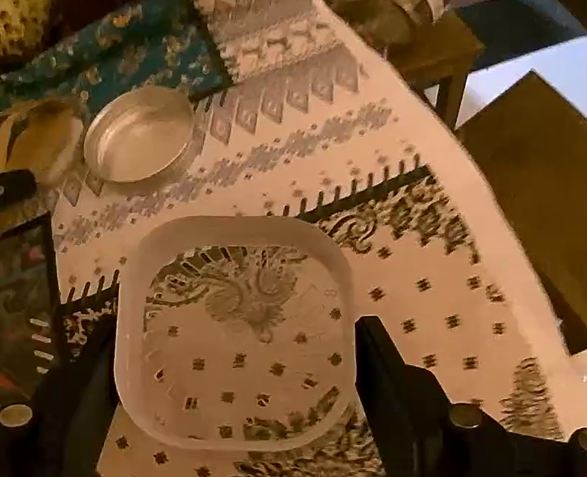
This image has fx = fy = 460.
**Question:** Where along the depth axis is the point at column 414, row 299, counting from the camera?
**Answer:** approx. 218 millimetres

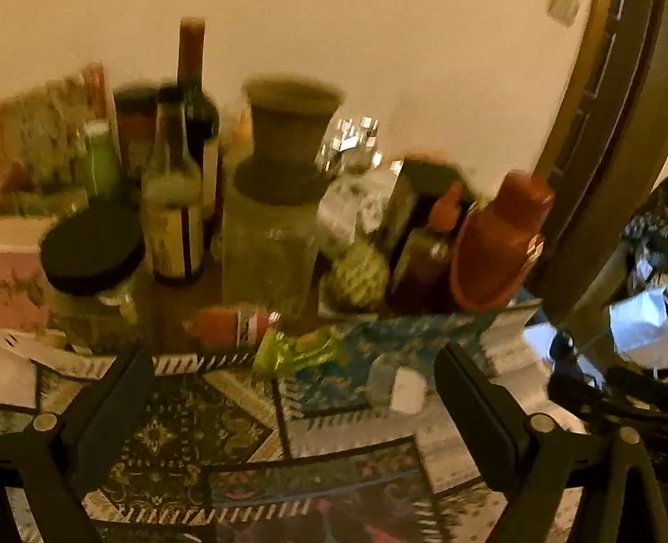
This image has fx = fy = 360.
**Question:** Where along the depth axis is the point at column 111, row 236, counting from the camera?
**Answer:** approx. 227 millimetres

